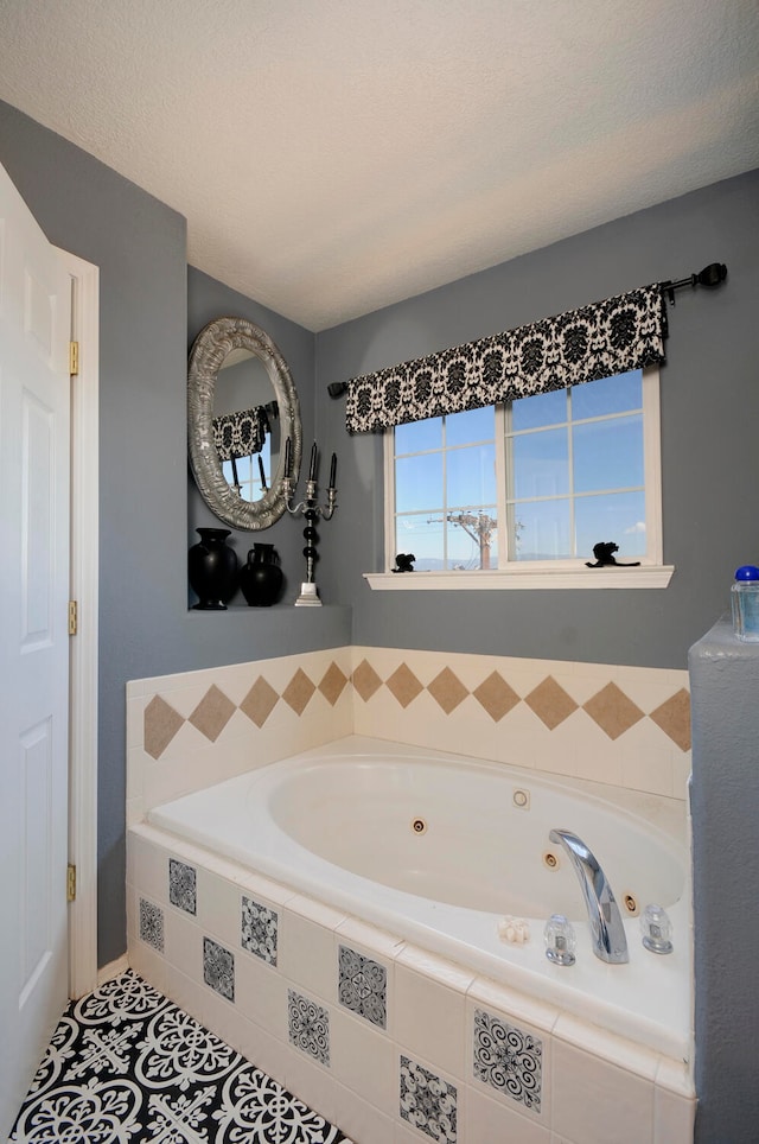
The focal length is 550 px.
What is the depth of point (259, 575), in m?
2.521
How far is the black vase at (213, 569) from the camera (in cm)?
225.6
